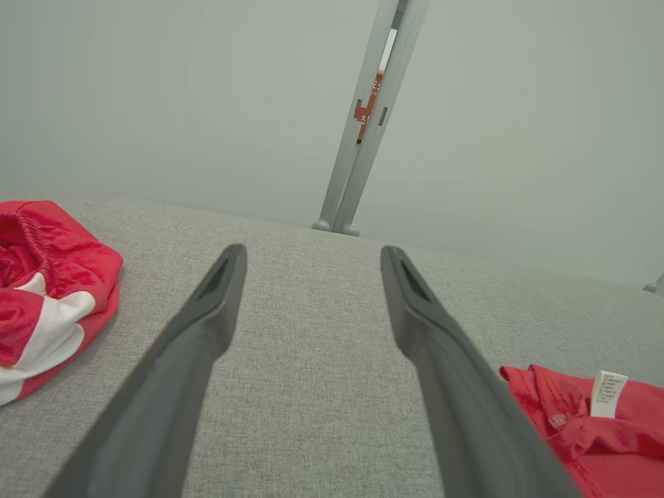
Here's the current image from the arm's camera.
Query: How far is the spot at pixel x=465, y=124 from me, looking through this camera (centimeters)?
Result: 69 centimeters
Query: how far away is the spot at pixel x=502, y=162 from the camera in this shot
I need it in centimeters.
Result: 74 centimeters
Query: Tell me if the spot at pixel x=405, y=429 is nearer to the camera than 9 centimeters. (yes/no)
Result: no
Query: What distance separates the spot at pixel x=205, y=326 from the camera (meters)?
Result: 0.07 meters
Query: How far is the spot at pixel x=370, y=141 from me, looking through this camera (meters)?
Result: 0.68 meters
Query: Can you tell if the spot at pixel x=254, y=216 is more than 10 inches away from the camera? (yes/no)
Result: yes
